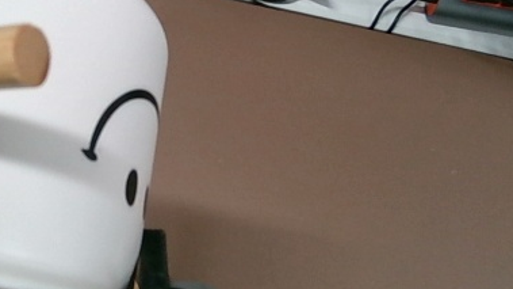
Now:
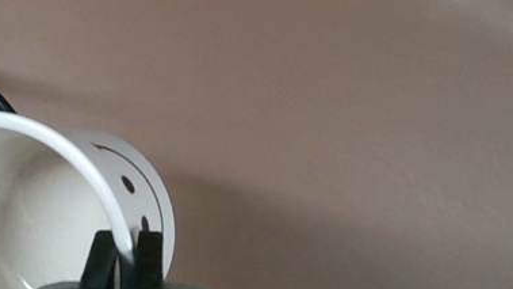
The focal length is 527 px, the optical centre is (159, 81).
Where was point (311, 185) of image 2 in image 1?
out of view
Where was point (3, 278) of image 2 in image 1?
out of view
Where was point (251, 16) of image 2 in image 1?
[492, 225]
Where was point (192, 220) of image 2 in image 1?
out of view
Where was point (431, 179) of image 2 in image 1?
out of view
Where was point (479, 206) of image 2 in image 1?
out of view
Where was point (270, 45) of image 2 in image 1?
out of view
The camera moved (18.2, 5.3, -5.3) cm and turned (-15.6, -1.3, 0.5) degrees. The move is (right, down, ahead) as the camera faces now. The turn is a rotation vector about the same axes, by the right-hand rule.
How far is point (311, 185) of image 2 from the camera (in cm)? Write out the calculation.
In image 1: out of view, so can't triangulate
Estimated depth ≈ 43.1 cm
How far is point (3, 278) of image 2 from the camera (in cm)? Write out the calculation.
In image 1: out of view, so can't triangulate
Estimated depth ≈ 21.1 cm
